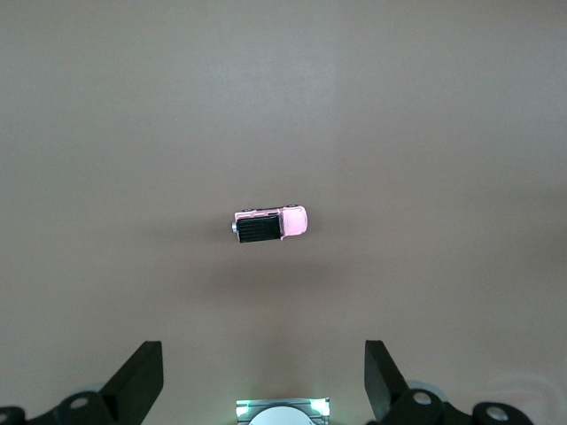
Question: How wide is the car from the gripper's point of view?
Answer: About 5.3 cm.

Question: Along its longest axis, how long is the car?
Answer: About 13.1 cm.

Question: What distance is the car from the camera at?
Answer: About 58.1 cm.

